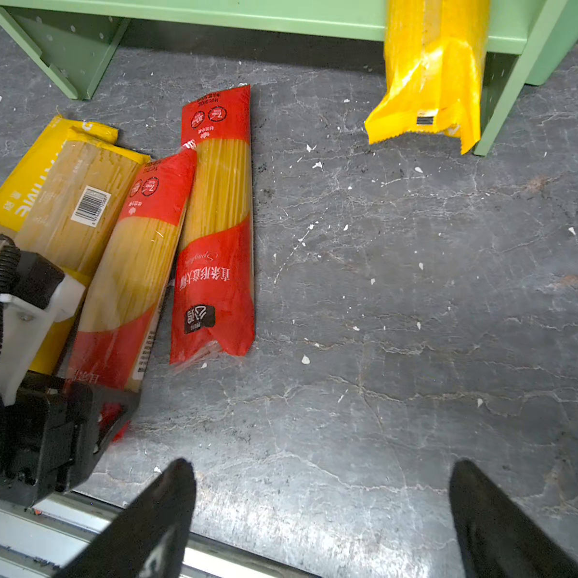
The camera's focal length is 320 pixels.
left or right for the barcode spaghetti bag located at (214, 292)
Left

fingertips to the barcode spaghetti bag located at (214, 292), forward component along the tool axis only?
20 cm

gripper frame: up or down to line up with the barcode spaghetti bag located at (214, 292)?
Down

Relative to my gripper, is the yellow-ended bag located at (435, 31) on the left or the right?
Right

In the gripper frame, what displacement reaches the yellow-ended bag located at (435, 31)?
Right by 6 cm, up by 13 cm, forward by 16 cm

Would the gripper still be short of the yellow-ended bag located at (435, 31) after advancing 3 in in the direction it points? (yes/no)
Yes

